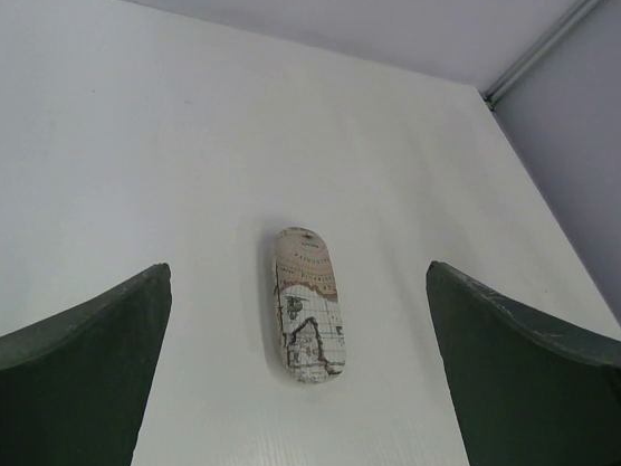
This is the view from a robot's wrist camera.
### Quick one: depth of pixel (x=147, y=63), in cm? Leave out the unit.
53

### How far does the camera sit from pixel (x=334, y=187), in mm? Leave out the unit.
564

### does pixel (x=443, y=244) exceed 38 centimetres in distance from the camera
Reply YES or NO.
YES.

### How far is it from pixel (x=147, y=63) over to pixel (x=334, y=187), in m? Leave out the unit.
0.28

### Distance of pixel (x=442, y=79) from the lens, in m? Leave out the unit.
0.88

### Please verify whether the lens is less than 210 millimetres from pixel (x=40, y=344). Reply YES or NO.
YES.

